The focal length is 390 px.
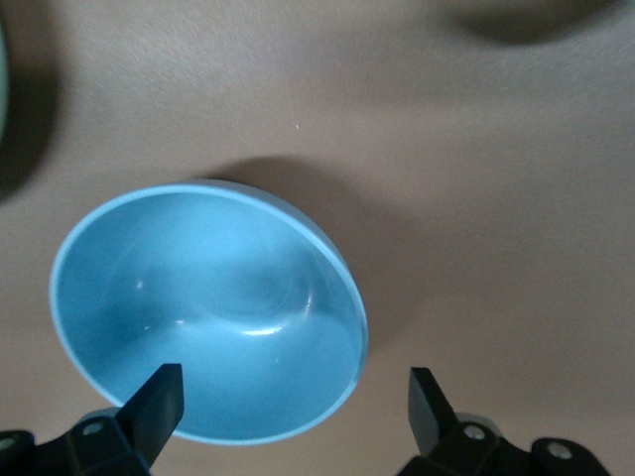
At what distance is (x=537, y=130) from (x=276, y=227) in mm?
128

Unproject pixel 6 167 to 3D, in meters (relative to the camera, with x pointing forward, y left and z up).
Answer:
(0.192, 0.158, 0.038)

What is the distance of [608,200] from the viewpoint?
0.600 feet

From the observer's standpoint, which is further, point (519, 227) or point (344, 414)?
point (344, 414)

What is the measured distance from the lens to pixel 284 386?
19.8 centimetres

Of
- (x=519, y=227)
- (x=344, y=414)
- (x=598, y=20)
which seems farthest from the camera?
(x=344, y=414)

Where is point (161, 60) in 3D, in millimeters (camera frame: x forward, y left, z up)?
(168, 70, 80)

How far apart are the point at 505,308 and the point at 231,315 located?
152 millimetres

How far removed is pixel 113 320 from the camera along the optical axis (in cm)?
18.5

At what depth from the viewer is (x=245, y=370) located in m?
0.208

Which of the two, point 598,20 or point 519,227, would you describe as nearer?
point 598,20

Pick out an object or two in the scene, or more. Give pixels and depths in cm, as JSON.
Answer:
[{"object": "blue bowl", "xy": [198, 307], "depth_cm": 21.0}]

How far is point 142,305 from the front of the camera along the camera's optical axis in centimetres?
19.6

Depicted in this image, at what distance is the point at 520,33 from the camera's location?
156mm

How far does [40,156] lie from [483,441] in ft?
0.734

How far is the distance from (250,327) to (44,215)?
0.125 metres

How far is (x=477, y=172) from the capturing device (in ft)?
0.593

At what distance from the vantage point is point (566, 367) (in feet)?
0.744
